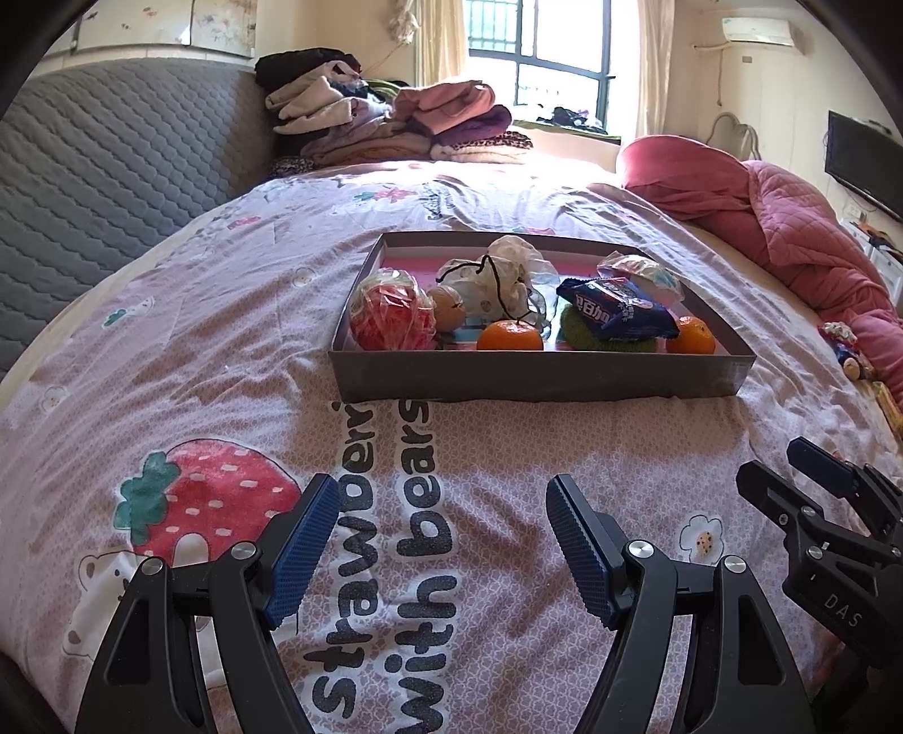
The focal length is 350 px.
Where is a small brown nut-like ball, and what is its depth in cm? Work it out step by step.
Position in the image: (446, 306)
Edges: (441, 285), (454, 330)
Apparent span = sqrt((454 - 441)^2 + (330 - 285)^2) = 47 px
Physical span: about 3.2 cm
Distance = focal length * physical span / apparent span = 350 * 3.2 / 47 = 23.8 cm
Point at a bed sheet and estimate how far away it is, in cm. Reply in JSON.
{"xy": [226, 339], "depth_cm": 24.2}
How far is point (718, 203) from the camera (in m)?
0.573
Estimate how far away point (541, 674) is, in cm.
9.3
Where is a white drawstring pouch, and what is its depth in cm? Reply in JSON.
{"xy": [494, 277], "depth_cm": 23.5}
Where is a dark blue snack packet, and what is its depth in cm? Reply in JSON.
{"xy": [616, 309], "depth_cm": 19.4}
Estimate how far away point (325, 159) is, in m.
1.045
